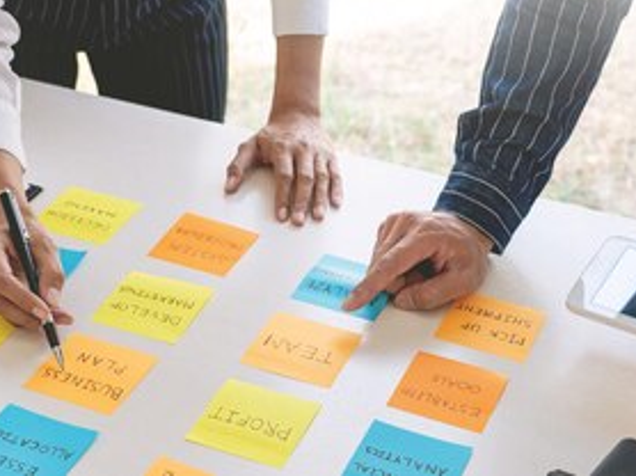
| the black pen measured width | 10 mm |
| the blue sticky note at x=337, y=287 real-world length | 67 mm |
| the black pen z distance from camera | 1156 mm |
